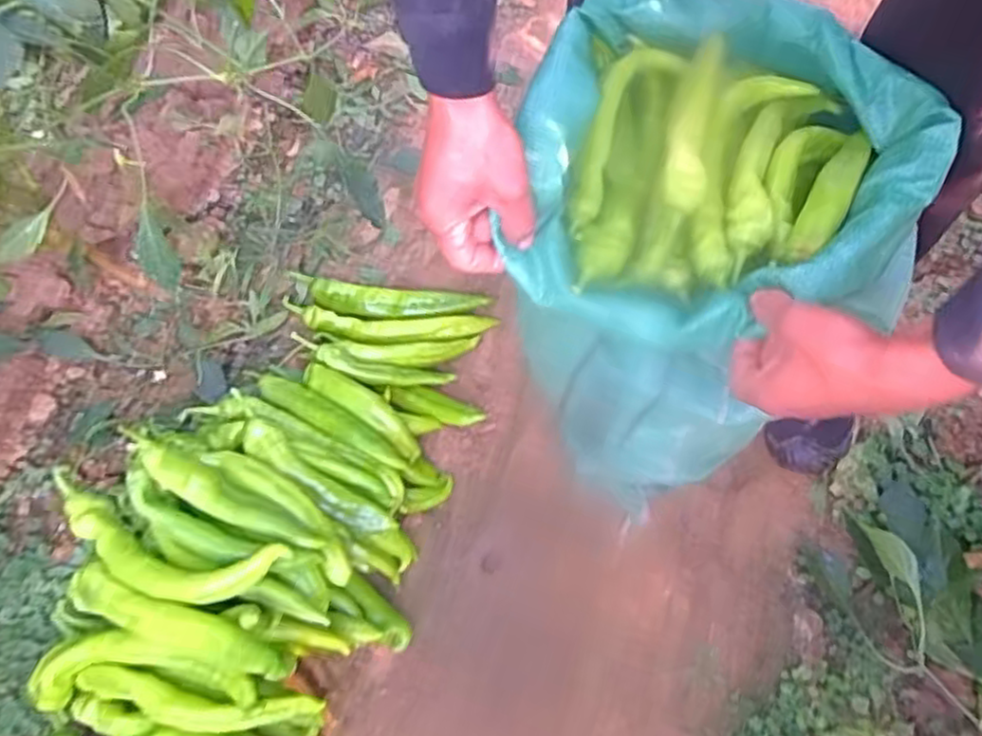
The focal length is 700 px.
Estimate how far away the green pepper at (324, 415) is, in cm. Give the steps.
Endpoints: (257, 379), (409, 463)
True size ≈ 19.8 cm
Apparent size = √((409 − 257)² + (463 − 379)²) = 174 px
Distance = focal length × true size / apparent size = 700 × 19.8 / 174 = 79.7 cm
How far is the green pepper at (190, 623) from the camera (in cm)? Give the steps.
Endpoints: (72, 581), (288, 674)
True size ≈ 20.8 cm
Apparent size = √((288 − 72)² + (674 − 581)²) = 235 px
Distance = focal length × true size / apparent size = 700 × 20.8 / 235 = 62.0 cm
